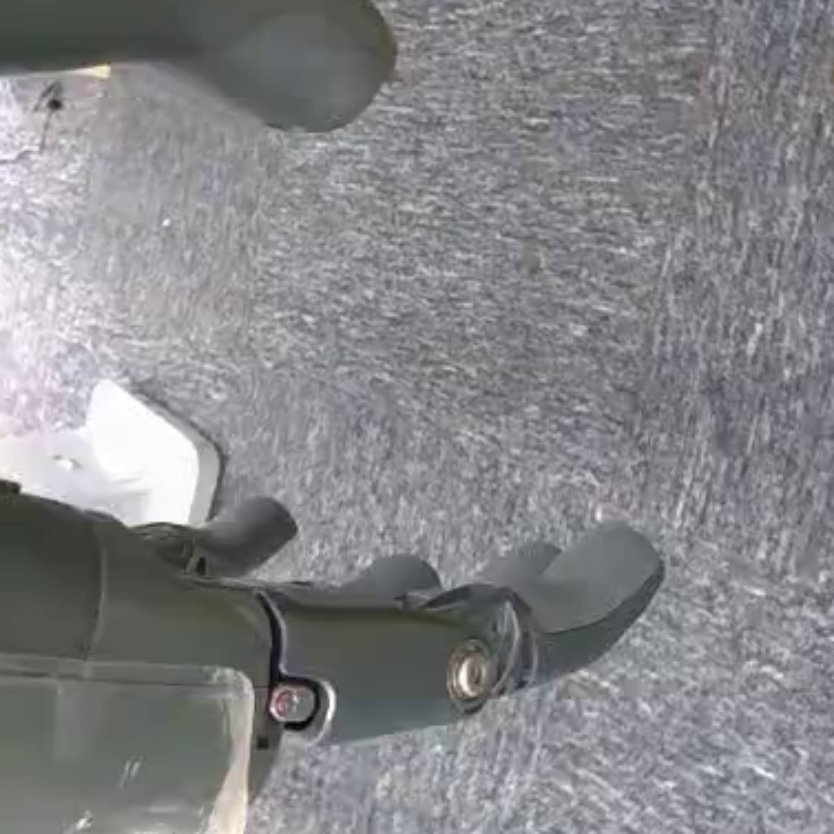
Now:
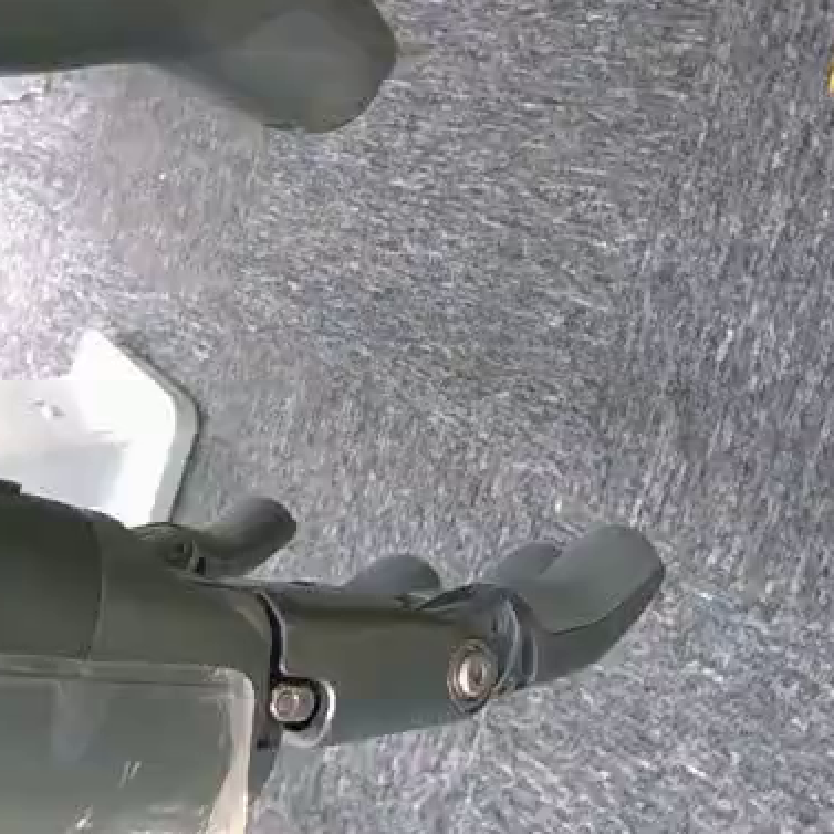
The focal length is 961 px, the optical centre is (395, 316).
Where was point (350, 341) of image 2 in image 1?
[371, 369]
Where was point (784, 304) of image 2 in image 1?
[811, 293]
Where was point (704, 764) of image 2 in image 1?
[772, 764]
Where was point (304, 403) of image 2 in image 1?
[327, 435]
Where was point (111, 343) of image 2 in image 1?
[126, 392]
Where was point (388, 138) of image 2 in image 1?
[394, 164]
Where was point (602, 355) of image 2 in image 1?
[630, 359]
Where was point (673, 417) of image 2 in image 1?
[709, 415]
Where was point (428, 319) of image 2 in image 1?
[448, 340]
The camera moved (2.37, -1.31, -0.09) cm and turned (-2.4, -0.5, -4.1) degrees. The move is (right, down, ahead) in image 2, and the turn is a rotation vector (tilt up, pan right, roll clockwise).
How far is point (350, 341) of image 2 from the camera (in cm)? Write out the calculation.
Same point in image 1: (371, 369)
Lens distortion: small
Without the rotation = (371, 369) rotated by (2.4, 0.5, 4.1) degrees = (377, 327)
Disparity in x = 377 - 350 = 27 px
Pixels from centre = 377 - 395 = -18 px
Depth = (focal length × move right - pixels from centre × move ahead) / disparity = (961 × 2.37 - (-18) × (-0.09)) / 27 = (2277.57 - 1.62) / 27 = 2275.95 / 27 = 84.3 cm
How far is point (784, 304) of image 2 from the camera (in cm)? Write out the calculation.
Same point in image 1: (811, 293)
Lens distortion: small
Without the rotation = (811, 293) rotated by (2.4, 0.5, 4.1) degrees = (824, 283)
Disparity in x = 824 - 784 = 40 px
Pixels from centre = 824 - 395 = 429 px
Depth = (focal length × move right - pixels from centre × move ahead) / disparity = (961 × 2.37 - 429 × (-0.09)) / 40 = (2277.57 - (-38.61)) / 40 = 2316.18 / 40 = 57.9 cm
